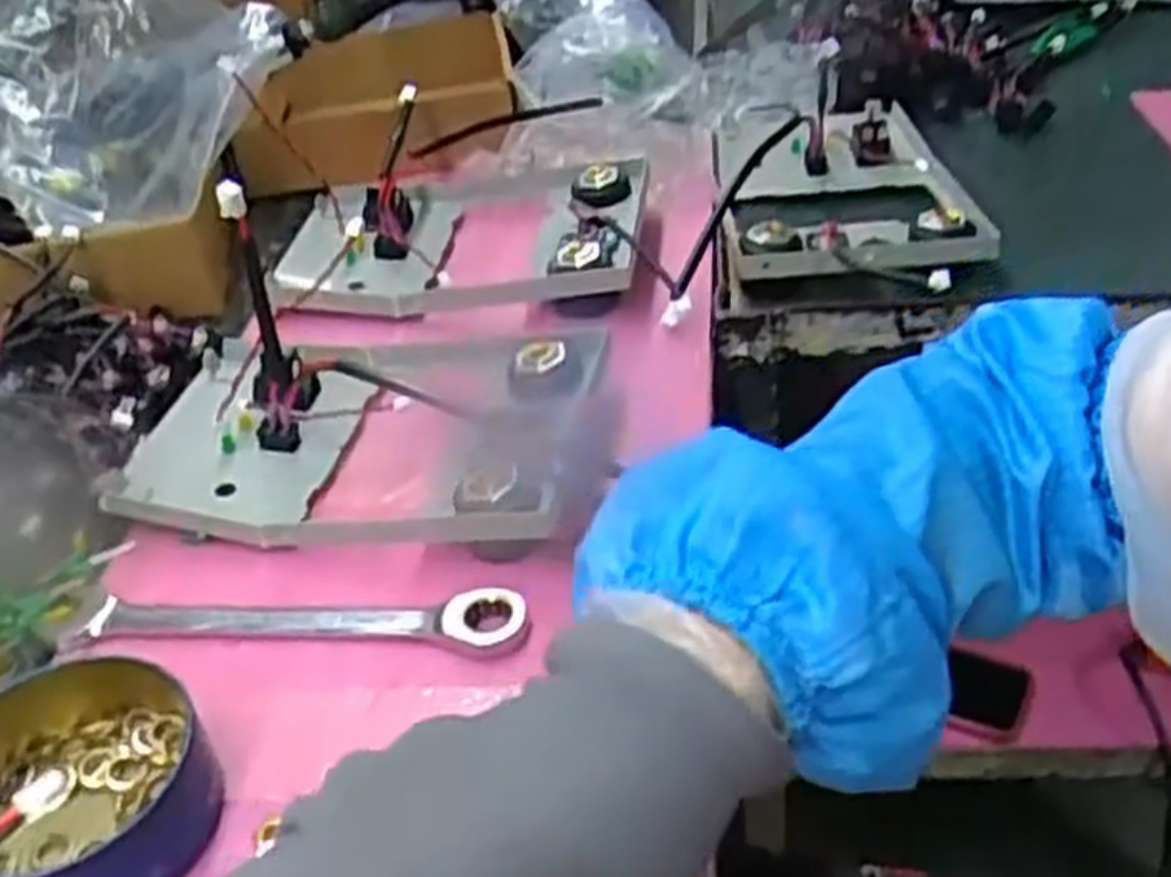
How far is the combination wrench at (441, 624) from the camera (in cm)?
51.6
